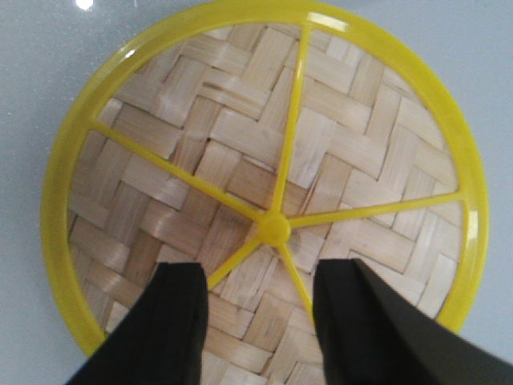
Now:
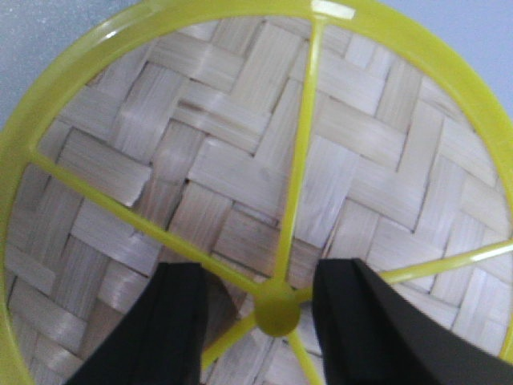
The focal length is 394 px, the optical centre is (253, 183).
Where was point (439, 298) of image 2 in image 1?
[399, 233]
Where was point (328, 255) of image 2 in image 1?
[312, 195]
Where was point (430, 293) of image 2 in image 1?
[391, 228]
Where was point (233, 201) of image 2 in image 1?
[242, 154]
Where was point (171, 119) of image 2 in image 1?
[197, 96]
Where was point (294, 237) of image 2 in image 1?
[287, 180]
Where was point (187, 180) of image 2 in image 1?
[208, 139]
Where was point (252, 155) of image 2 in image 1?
[257, 121]
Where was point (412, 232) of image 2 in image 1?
[376, 180]
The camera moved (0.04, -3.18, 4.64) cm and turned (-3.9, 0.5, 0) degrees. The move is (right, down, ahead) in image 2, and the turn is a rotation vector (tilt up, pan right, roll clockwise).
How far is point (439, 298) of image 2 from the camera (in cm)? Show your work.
In image 1: (399, 233)
Lens distortion: small
Without the rotation = (399, 233) rotated by (3.9, -0.5, 0) degrees = (394, 206)
Parallax in y = 206 - 298 = -92 px
Pixels from centre = 206 - 183 = 23 px
Depth = (focal length * move down - pixels from centre * move ahead) / parallax = (394 * (-3.18) - 23 * 4.64) / (-92) = (-1252.92 - 106.72) / (-92) = -1359.64 / (-92) = 14.8 cm
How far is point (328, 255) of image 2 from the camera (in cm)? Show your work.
In image 1: (312, 195)
Lens distortion: small
Without the rotation = (312, 195) rotated by (3.9, -0.5, 0) degrees = (309, 168)
Parallax in y = 168 - 255 = -87 px
Pixels from centre = 168 - 183 = -15 px
Depth = (focal length * move down - pixels from centre * move ahead) / parallax = (394 * (-3.18) - (-15) * 4.64) / (-87) = (-1252.92 - (-69.6)) / (-87) = -1183.32 / (-87) = 13.6 cm
